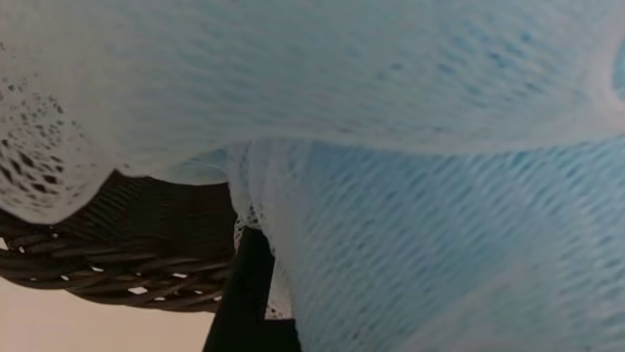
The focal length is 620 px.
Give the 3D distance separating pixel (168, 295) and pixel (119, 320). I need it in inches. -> about 4.3 in
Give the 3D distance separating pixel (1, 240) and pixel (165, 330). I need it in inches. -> about 4.7 in
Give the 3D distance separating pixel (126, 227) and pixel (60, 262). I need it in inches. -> about 0.9 in
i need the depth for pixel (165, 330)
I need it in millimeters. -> about 288 mm
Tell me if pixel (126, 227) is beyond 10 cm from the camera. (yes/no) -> yes
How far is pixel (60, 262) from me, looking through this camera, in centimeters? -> about 18.7 cm
